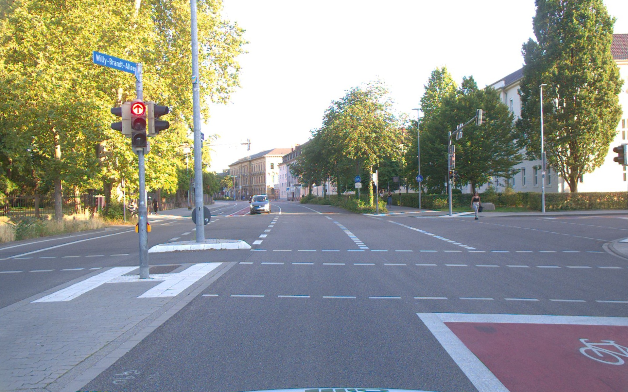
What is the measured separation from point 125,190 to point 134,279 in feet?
91.7

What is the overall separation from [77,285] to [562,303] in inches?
322

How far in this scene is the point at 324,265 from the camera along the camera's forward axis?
11645mm

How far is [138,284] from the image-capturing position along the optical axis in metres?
9.27

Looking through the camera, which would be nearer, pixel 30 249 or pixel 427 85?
pixel 30 249

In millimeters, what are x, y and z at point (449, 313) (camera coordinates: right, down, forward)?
(1684, 1492, 6826)

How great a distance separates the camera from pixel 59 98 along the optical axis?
24.5m

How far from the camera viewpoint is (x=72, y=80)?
2490cm

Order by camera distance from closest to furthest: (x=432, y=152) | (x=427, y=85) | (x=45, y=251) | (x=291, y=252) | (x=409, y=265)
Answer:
(x=409, y=265) < (x=291, y=252) < (x=45, y=251) < (x=432, y=152) < (x=427, y=85)

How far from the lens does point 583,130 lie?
39.2 meters

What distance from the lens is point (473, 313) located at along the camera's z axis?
6894 millimetres

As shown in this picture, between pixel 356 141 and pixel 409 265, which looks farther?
pixel 356 141

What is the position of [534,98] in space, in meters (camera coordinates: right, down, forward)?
(17.08, -7.12, 41.88)

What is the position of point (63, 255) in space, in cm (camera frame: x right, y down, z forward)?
(-749, 176, 1548)

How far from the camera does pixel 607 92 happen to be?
3866 centimetres

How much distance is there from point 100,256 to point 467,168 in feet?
114

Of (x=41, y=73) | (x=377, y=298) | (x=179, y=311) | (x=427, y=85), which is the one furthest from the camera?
(x=427, y=85)

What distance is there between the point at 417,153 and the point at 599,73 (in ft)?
59.9

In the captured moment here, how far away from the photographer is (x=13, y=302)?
825 cm

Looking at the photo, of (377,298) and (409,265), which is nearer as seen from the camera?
(377,298)

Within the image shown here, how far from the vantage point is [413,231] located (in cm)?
2227

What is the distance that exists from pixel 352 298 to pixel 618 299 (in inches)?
161

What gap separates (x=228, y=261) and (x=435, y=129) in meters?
38.0
